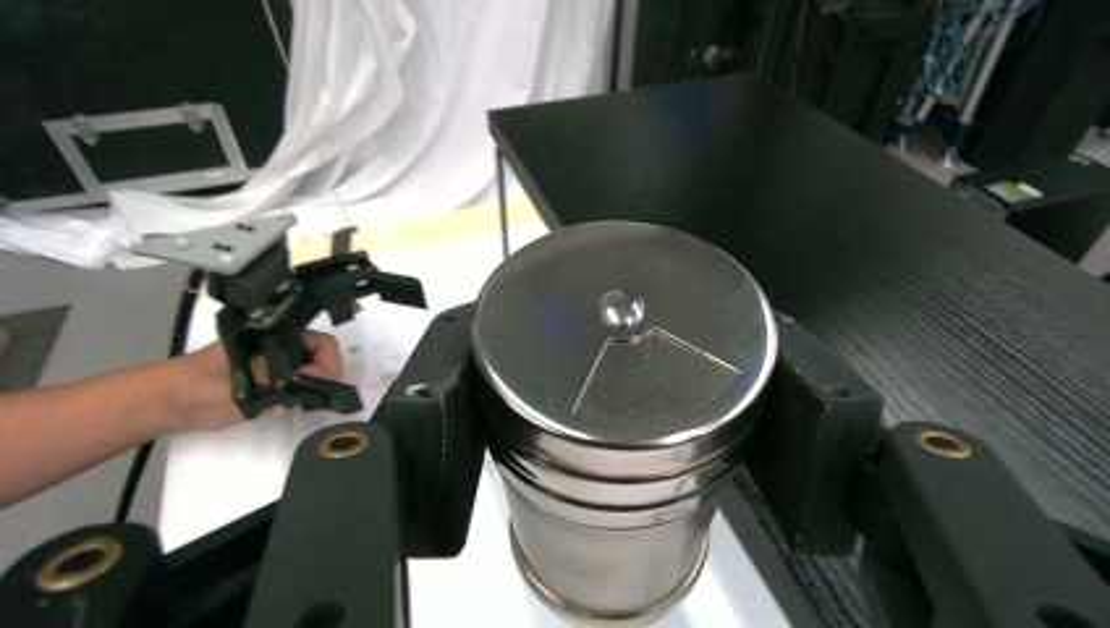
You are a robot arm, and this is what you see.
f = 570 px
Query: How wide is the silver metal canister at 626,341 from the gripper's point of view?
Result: 3.6 cm
